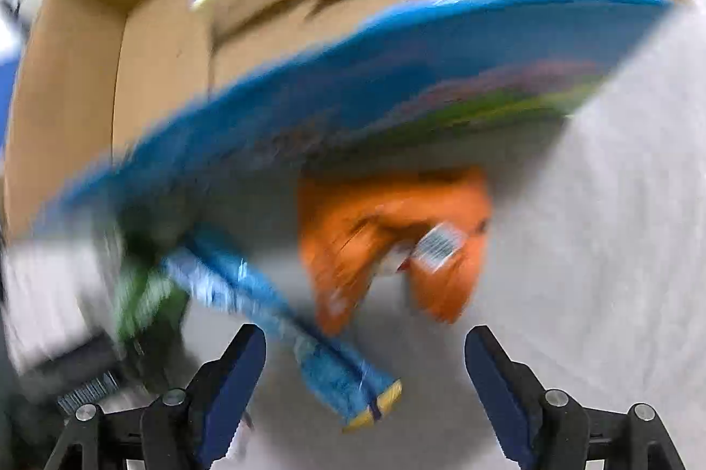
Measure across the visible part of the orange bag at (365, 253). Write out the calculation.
Physical size ≈ 7.5 cm
Opposite edges: (300, 258), (485, 245)
Apparent size = √((485 - 300)² + (258 - 245)²) = 185 px
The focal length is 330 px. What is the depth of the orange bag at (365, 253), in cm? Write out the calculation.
Depth = focal length · physical size / apparent size = 330 · 7.5 / 185 = 13.4 cm
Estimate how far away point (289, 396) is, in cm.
16.8
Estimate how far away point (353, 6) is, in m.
0.149
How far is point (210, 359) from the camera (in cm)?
18.1
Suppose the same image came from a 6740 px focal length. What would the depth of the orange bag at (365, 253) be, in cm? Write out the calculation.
Depth = focal length · physical size / apparent size = 6740 · 7.5 / 185 = 273.2 cm
